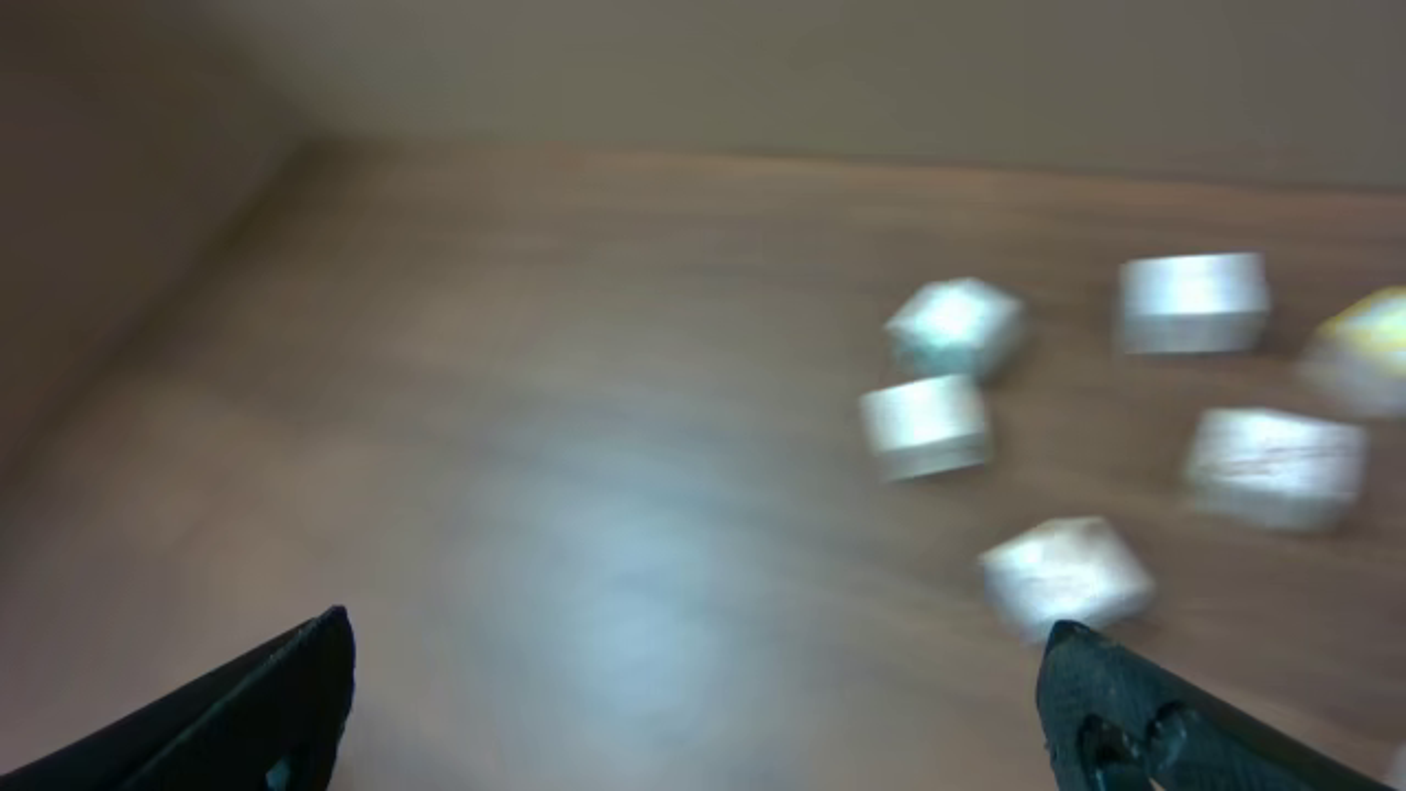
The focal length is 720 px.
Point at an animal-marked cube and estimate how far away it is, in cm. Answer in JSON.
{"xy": [925, 416], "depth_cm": 28.9}
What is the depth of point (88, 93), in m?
0.565
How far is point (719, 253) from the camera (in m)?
0.421
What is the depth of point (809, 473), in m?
0.328
